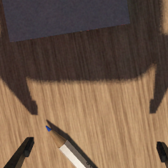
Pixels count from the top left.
Estimate the distance between the camera and the point at 43,33. Answer: 18.4 centimeters
what is distance of the point at 141,147 to the camera Answer: 20.5 centimeters
Estimate, in the real 3D scene, the distance from the point at 141,147 to the point at 6,91. Answer: 11.9 centimeters
I want to know how far the point at 6,91 is from the camera. Answer: 19.7 centimeters
Estimate how far from the lens the point at 22,1 is. Answer: 18.0 centimeters
From the point at 43,33, how far is the point at 22,1? Answer: 2.9 centimeters
